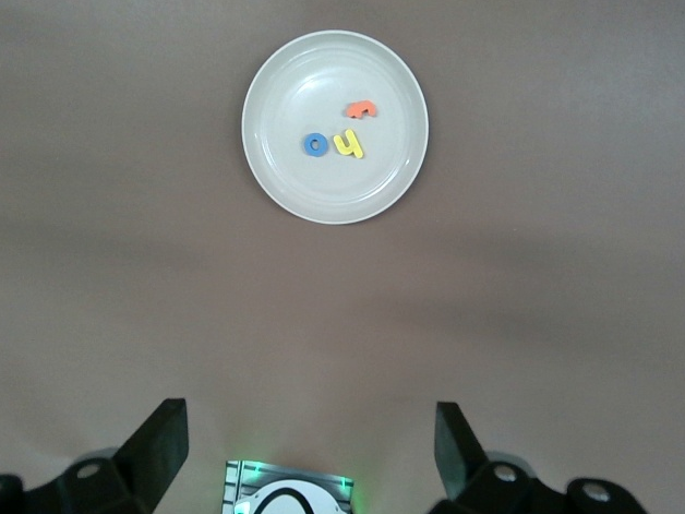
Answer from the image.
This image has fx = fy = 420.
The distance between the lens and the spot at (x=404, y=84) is 436 millimetres.
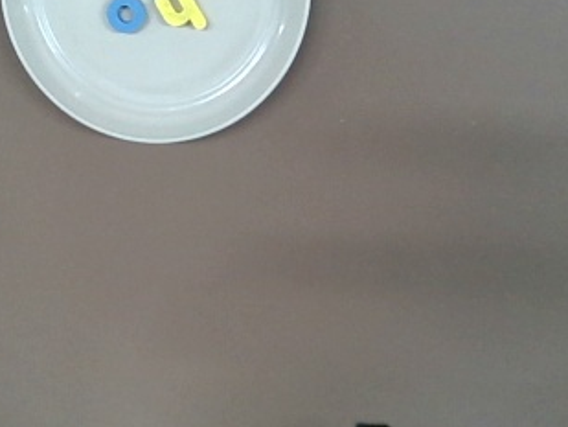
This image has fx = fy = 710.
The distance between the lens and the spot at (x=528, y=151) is 531 millimetres.
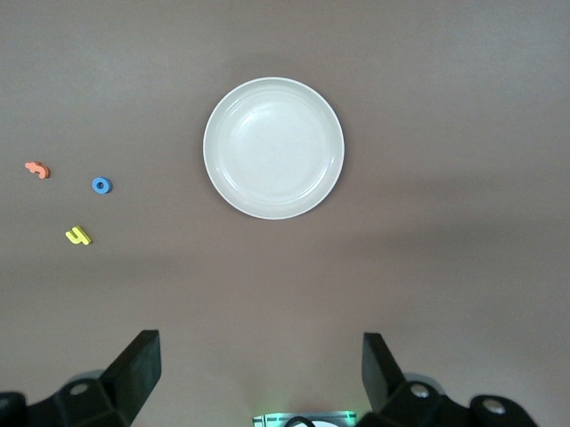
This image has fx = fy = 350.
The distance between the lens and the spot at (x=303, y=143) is 500 millimetres.
